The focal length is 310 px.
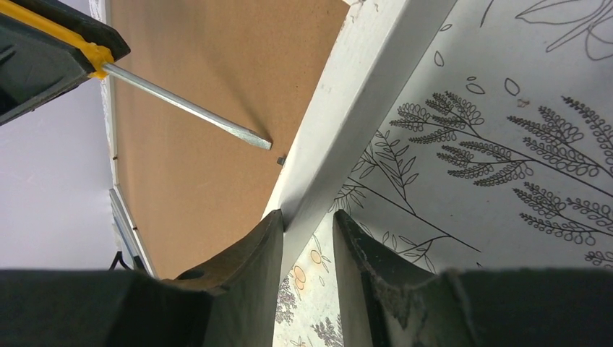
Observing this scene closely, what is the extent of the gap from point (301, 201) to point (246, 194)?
0.06 meters

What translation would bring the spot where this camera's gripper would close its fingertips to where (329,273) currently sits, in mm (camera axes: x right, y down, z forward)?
(12, 35, 24)

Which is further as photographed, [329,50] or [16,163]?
[16,163]

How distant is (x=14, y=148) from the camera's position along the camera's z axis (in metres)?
0.57

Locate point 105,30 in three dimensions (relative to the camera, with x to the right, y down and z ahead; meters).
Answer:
(-0.102, -0.073, 0.154)

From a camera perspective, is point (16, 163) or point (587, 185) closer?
point (587, 185)

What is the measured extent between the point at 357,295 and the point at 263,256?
3.2cm

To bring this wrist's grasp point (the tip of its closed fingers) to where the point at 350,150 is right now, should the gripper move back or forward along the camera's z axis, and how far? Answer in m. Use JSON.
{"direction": "back", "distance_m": 0.020}

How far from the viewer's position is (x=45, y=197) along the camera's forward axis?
2.140 feet

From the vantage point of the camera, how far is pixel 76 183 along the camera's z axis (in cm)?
68.0

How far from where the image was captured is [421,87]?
11.2 cm

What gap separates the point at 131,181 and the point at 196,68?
280 mm

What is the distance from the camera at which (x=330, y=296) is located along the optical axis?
0.580ft

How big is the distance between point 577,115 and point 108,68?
0.619 feet

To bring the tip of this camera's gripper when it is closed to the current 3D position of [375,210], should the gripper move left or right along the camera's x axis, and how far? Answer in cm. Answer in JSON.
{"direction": "right", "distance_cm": 3.0}

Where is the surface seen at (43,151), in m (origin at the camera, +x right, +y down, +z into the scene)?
(-0.520, -0.050, 0.604)

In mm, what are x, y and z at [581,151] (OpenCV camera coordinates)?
(72, -7, 82)

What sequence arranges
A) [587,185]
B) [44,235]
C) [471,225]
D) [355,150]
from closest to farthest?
[587,185] < [471,225] < [355,150] < [44,235]

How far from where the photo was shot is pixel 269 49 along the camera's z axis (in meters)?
0.14

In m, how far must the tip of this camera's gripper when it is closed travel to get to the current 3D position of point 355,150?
0.04

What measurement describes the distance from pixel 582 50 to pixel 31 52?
0.21 m

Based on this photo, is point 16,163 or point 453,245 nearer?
point 453,245

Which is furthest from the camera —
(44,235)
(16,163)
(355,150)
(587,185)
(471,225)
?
(44,235)

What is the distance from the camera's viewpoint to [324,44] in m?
0.12

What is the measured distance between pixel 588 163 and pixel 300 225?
0.363ft

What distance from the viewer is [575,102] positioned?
8.1 centimetres

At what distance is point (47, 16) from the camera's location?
155mm
